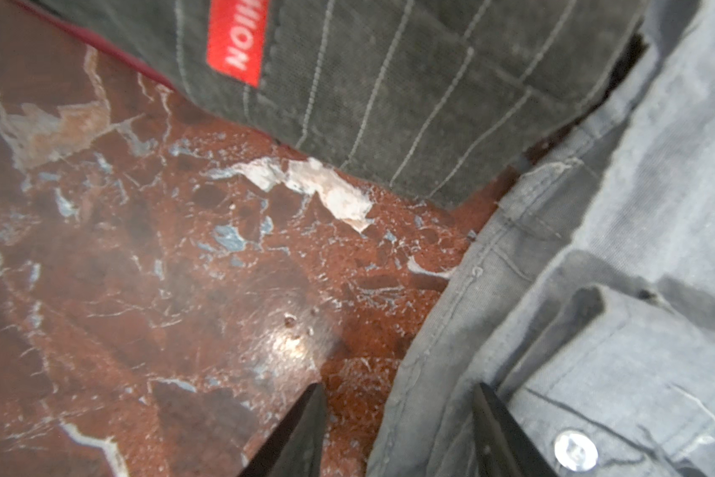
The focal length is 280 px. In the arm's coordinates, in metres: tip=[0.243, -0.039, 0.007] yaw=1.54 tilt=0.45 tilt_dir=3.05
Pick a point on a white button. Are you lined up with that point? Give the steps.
White button: at (576, 450)
Spot straight below the gripper: (397, 400)
Error right in the picture ≈ 0.057 m
Error up in the picture ≈ -0.012 m
Picture right, in the arm's axes = (cos(yaw), sin(yaw)) = (cos(1.54), sin(1.54)) = (0.031, 1.000)
Picture up, in the arm's axes = (-sin(yaw), cos(yaw)) = (-1.000, 0.031)
Move = error right × picture right + error up × picture up = 0.057 × (0.031, 1.000) + (-0.012) × (-1.000, 0.031) = (0.014, 0.057) m
Target = tip + move = (0.243, -0.039) + (0.014, 0.057) = (0.257, 0.018) m
Length of the move = √(0.014² + 0.057²) = 0.059 m
Lined up (within 0.02 m)? 0.059 ≥ 0.02, so no
